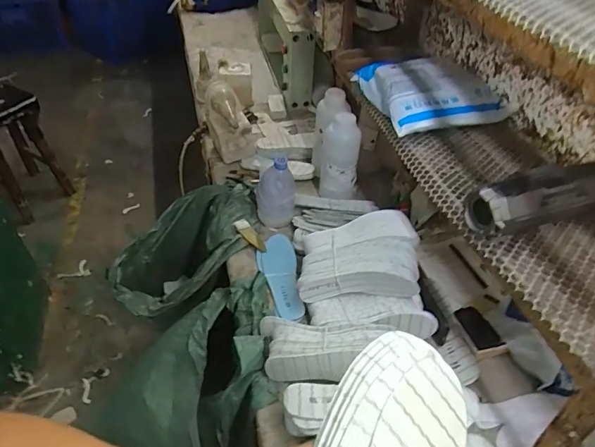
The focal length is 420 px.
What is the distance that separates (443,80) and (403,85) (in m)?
0.094

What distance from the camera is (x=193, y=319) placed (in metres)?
0.960

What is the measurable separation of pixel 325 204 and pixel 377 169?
253 mm

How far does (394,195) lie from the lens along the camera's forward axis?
1.159 metres

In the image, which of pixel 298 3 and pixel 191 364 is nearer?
pixel 191 364

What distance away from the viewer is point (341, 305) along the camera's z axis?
870 millimetres

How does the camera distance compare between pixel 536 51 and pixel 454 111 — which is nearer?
pixel 536 51

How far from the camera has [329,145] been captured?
3.698 ft

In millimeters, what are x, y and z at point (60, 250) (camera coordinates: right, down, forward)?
(-1101, 126, 1977)

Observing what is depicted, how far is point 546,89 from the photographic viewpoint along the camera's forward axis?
0.788 meters

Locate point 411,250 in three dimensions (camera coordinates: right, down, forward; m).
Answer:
(0.230, 0.055, 0.856)

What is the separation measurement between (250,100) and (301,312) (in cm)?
87.7

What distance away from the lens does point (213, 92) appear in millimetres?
1172

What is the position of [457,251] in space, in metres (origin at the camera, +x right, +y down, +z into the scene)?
(0.394, 0.069, 1.048)

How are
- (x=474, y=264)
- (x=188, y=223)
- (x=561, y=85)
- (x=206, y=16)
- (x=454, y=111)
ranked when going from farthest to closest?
(x=206, y=16)
(x=188, y=223)
(x=474, y=264)
(x=454, y=111)
(x=561, y=85)

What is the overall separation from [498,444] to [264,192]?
68.5 centimetres

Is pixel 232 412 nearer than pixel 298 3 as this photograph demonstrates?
Yes

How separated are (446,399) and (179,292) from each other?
0.772 meters

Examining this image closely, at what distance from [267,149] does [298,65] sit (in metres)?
0.346

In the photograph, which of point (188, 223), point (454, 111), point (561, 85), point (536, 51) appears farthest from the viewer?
point (188, 223)

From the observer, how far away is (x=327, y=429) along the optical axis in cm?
33.8

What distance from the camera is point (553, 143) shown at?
0.788 m

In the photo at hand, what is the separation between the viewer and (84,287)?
1.740 meters
